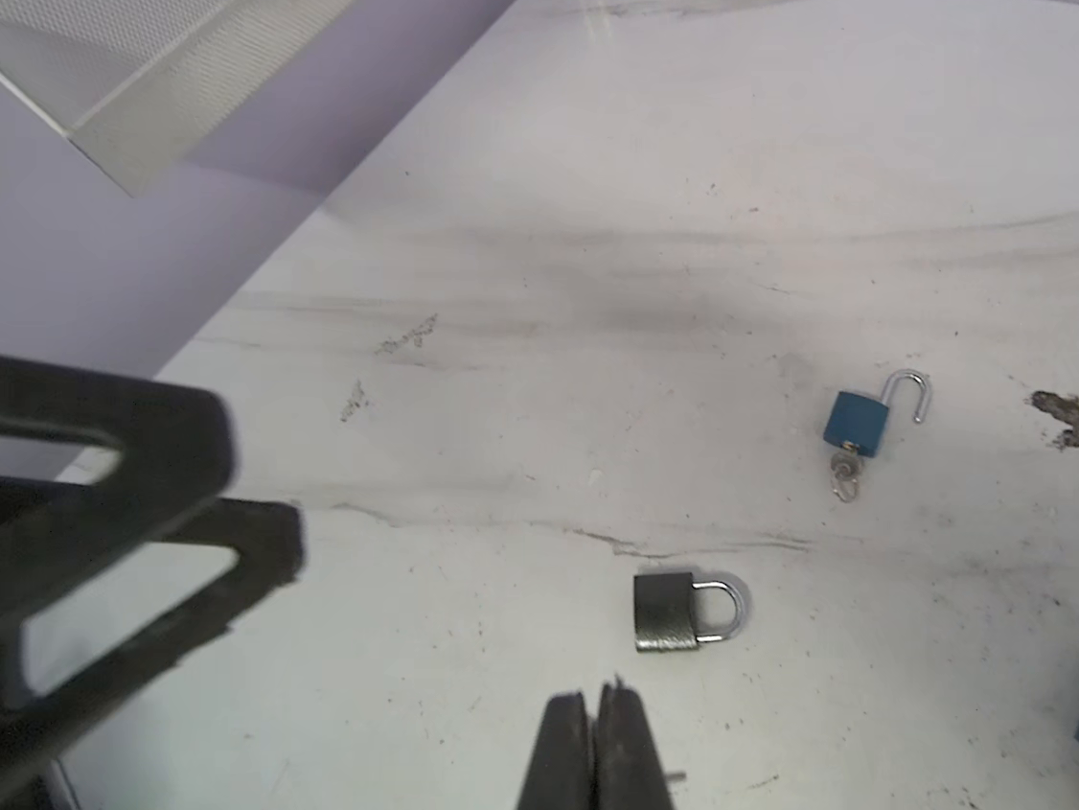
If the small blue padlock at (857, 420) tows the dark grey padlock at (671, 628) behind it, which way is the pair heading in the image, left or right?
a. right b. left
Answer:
a
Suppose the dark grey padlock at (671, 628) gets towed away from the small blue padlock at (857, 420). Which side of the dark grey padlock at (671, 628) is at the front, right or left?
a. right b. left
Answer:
b
